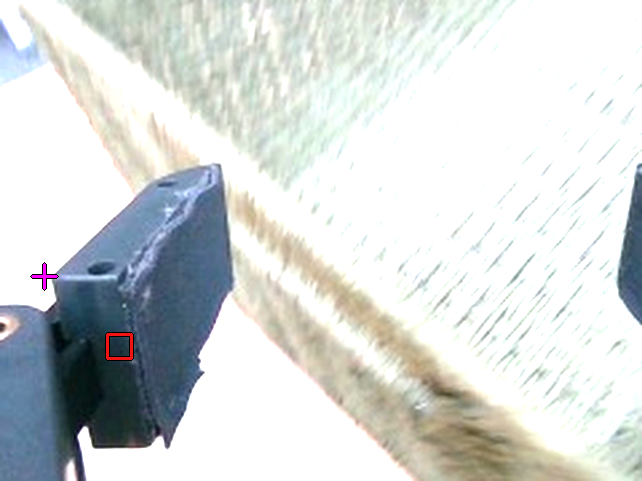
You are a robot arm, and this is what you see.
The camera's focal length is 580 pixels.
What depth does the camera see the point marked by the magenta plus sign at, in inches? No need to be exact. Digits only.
10
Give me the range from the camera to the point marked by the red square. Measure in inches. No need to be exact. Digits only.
3
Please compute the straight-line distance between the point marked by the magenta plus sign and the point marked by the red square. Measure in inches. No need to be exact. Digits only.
8
